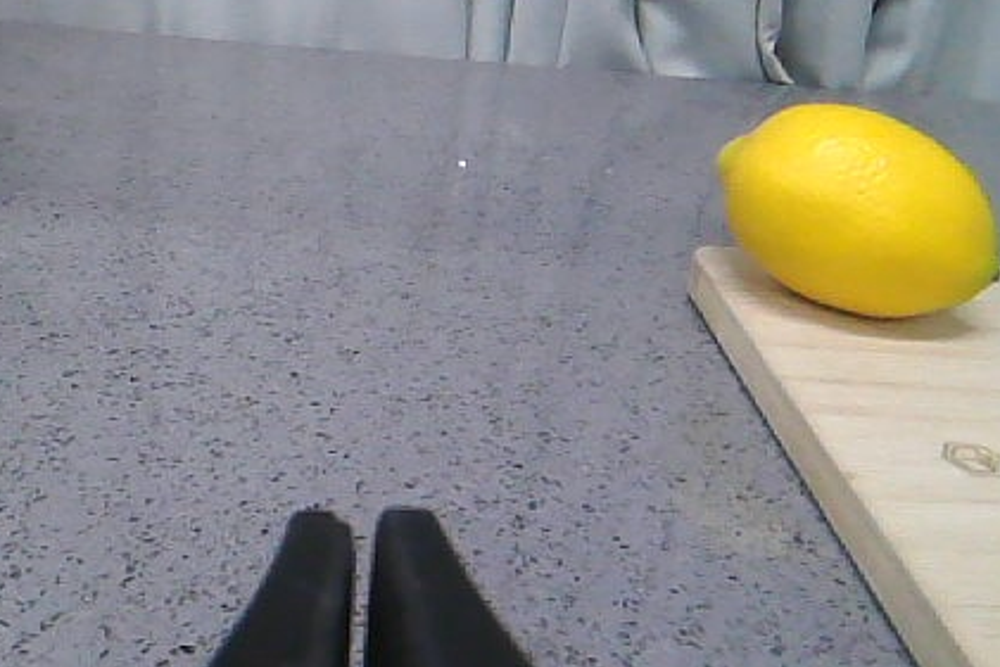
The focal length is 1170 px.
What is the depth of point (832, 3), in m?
0.724
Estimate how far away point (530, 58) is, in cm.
74.4
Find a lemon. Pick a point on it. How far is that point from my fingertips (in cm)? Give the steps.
Where the fingertips would meet: pixel (360, 593), depth ≈ 11.6 cm
Lemon: pixel (858, 210), depth ≈ 36.3 cm
Forward = object depth - fingertip depth = 36.3 - 11.6 = 24.7 cm
Right of the fingertips ≈ 15.2 cm
Down from the fingertips ≈ -4.9 cm
Straight-line distance = sqrt(forward^2 + right^2 + down^2) = sqrt(24.7^2 + 15.2^2 + (-4.9)^2) = 29.4 cm
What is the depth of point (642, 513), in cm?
31.0
